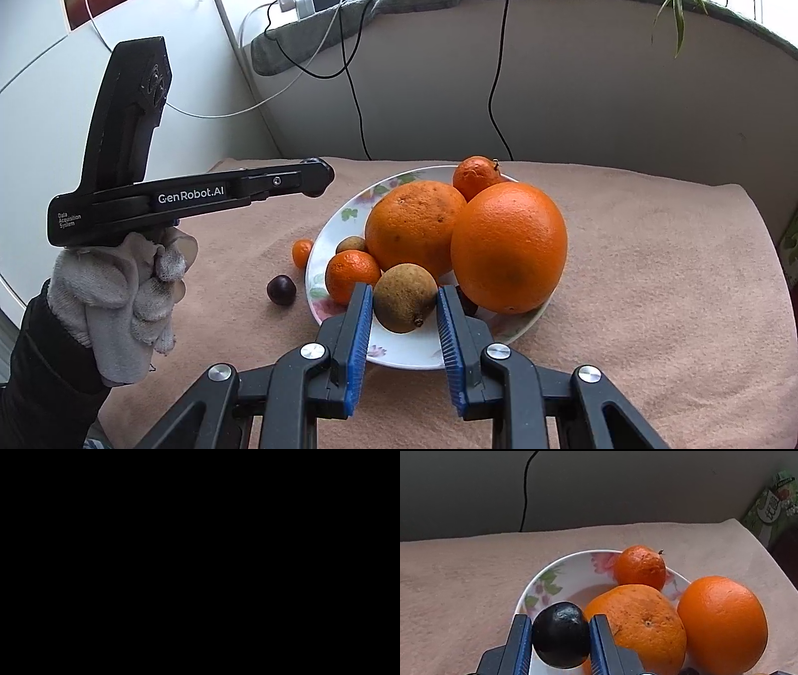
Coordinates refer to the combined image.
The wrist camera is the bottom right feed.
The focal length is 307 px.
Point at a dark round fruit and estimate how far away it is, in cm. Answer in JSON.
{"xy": [562, 635], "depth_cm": 11.1}
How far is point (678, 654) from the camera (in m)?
0.165
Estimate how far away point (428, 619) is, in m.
0.192
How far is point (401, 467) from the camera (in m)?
0.317
